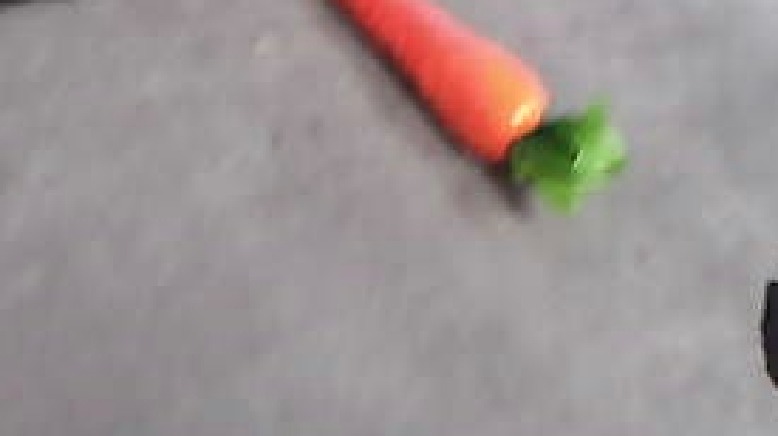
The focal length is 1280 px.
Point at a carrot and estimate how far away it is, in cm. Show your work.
Location: (482, 92)
Opposite edges: (433, 114), (483, 38)
Size in pixels = sqrt((483 - 433)**2 + (114 - 38)**2) = 91 px
Physical size ~ 4.2 cm
Depth = focal length * physical size / size in pixels = 1280 * 4.2 / 91 = 59.1 cm
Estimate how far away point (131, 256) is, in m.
0.470
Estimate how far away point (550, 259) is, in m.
0.561
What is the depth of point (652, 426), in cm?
52.0
